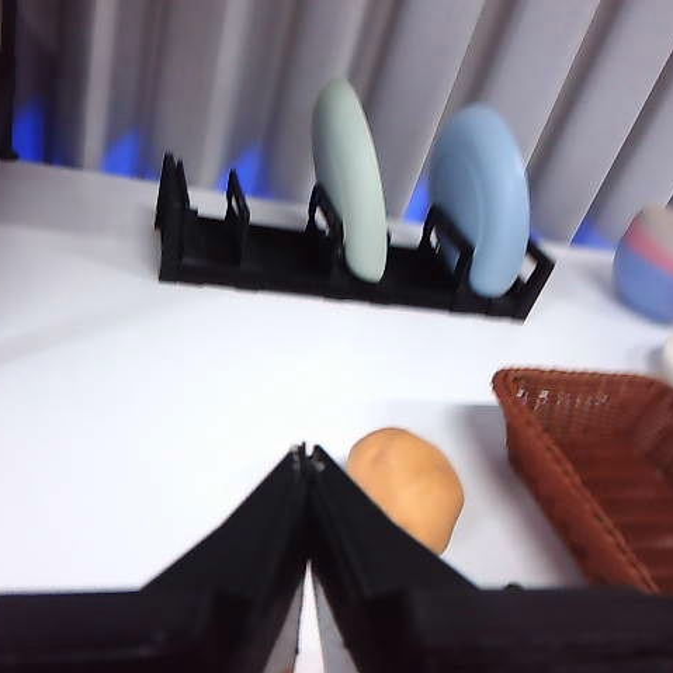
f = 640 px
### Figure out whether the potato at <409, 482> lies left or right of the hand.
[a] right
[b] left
a

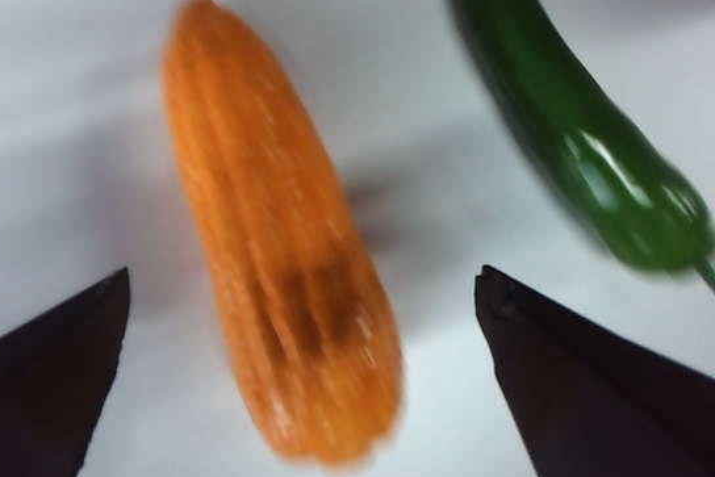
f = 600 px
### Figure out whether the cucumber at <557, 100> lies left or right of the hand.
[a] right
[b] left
a

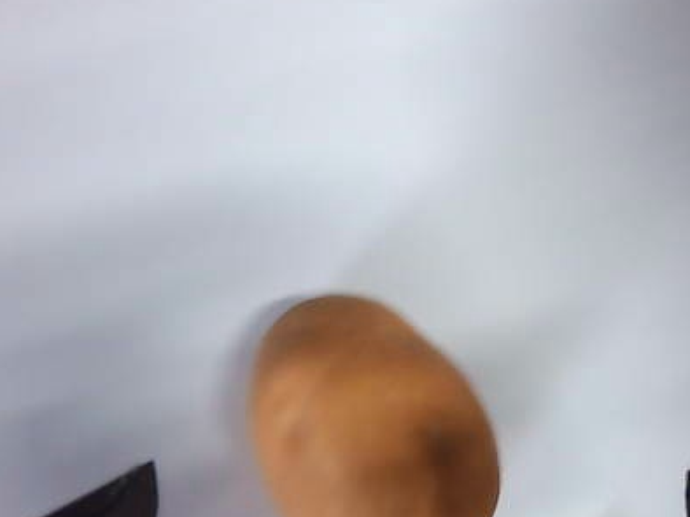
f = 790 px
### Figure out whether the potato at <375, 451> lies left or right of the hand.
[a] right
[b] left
b

